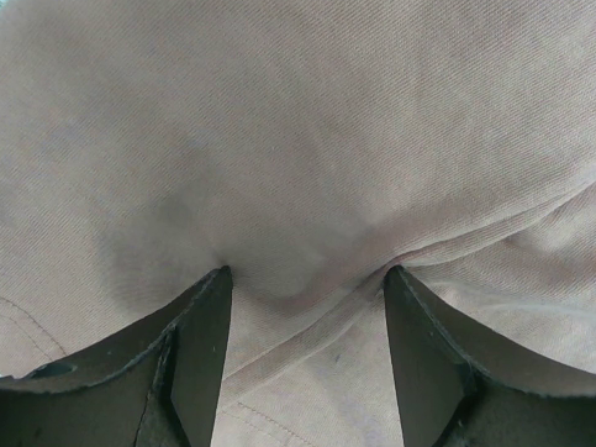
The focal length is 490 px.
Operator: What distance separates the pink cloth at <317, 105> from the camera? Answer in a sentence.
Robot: It's about 12.3 centimetres away.
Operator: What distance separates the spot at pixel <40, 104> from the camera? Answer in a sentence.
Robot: It's about 13.2 centimetres away.
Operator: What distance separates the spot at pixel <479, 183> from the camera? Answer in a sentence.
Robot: It's about 12.5 centimetres away.
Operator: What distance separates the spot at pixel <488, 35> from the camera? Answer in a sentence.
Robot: It's about 10.4 centimetres away.
